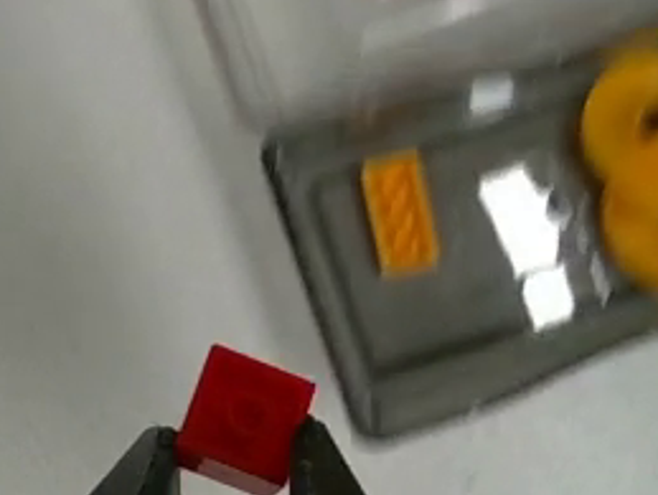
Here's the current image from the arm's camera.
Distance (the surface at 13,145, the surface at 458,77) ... 14 cm.
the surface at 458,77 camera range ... 31 cm.
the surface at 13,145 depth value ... 31 cm.
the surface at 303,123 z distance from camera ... 31 cm.
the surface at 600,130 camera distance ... 30 cm.
